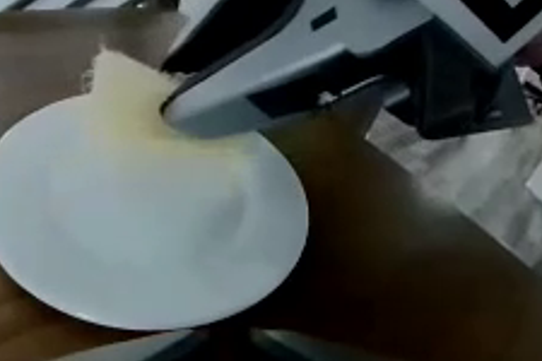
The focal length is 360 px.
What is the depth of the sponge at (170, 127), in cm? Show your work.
Physical span ~ 9.1 cm
Opposite edges: (86, 86), (235, 160)
Span in pixels = sqrt((235 - 86)**2 + (160 - 86)**2) = 166 px
Depth = focal length * physical span / span in pixels = 360 * 9.1 / 166 = 19.7 cm
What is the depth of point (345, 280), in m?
0.166
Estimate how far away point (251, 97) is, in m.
0.145
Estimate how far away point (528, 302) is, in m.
0.175
